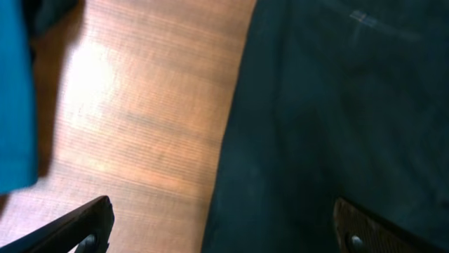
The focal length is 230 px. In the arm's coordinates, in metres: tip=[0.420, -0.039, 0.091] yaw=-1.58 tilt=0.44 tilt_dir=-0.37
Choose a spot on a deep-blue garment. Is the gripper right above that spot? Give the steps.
Deep-blue garment: pixel (17, 106)
Where the gripper would land: (204, 161)
Error right in the picture ≈ -0.127 m
Error up in the picture ≈ 0.045 m
Picture right, in the arm's axes = (cos(yaw), sin(yaw)) = (cos(-1.58), sin(-1.58)) = (-0.009, -1.000)
Picture up, in the arm's axes = (-sin(yaw), cos(yaw)) = (1.000, -0.009)
Move = error right × picture right + error up × picture up = -0.127 × (-0.009, -1.000) + 0.045 × (1.000, -0.009) = (0.046, 0.127) m
Target = tip + move = (0.420, -0.039) + (0.046, 0.127) = (0.466, 0.088) m
Distance to move = √(0.046² + 0.127²) = 0.135 m
Lined up (within 0.02 m)? 0.135 ≥ 0.02, so no
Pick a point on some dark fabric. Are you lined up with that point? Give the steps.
Dark fabric: pixel (337, 129)
Where the gripper would land: (204, 161)
Error right in the picture ≈ 0.126 m
Error up in the picture ≈ 0.027 m
Picture right, in the arm's axes = (cos(yaw), sin(yaw)) = (cos(-1.58), sin(-1.58)) = (-0.009, -1.000)
Picture up, in the arm's axes = (-sin(yaw), cos(yaw)) = (1.000, -0.009)
Move = error right × picture right + error up × picture up = 0.126 × (-0.009, -1.000) + 0.027 × (1.000, -0.009) = (0.026, -0.126) m
Target = tip + move = (0.420, -0.039) + (0.026, -0.126) = (0.446, -0.165) m
Distance to move = √(0.026² + (-0.126)²) = 0.129 m
Lined up (within 0.02 m)? 0.129 ≥ 0.02, so no
